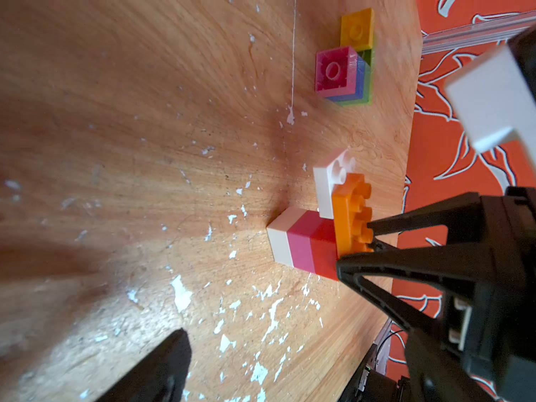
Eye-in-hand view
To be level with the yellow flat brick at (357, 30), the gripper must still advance 22.2 cm.
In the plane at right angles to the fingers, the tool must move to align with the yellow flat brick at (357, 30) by 6.1 cm right and 12.7 cm up.
